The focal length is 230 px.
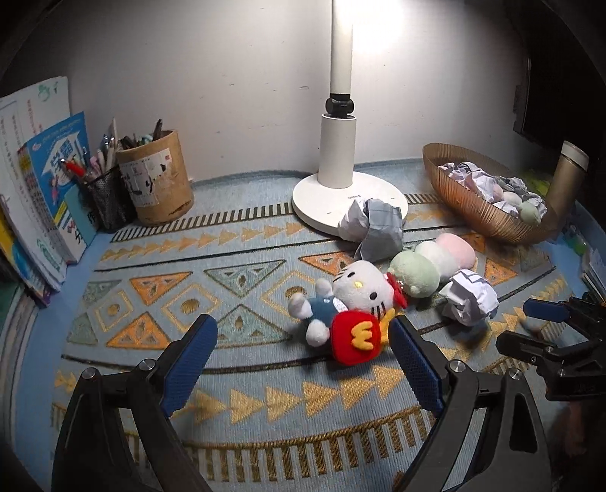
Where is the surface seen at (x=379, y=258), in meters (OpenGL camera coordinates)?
(0.079, -0.006, -0.223)

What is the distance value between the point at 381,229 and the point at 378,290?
66 mm

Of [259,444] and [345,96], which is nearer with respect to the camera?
[259,444]

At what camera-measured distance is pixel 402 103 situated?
0.308 meters

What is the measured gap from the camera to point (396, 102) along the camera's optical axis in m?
0.306

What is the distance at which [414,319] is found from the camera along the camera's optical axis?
0.182 m

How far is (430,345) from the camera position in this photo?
8.0 centimetres

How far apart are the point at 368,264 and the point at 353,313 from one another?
49 mm

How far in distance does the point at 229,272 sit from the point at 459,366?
0.211m

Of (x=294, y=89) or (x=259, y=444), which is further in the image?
(x=294, y=89)

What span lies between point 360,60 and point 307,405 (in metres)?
0.423

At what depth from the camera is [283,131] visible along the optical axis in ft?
1.065

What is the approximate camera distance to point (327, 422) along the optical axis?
0.126 metres

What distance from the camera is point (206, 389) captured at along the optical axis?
14.1 cm

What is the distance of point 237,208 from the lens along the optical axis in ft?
1.021

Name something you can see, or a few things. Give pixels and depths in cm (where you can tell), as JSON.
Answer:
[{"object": "pen cup", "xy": [155, 182], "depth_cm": 25.1}, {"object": "gold tumbler", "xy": [568, 178]}, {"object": "white cat plush", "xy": [360, 291], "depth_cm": 16.2}, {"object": "red pouch", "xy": [354, 337], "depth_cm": 14.3}]

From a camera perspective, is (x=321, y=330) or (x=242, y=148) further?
(x=242, y=148)

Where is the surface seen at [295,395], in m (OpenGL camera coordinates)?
(-0.003, -0.100, -0.141)
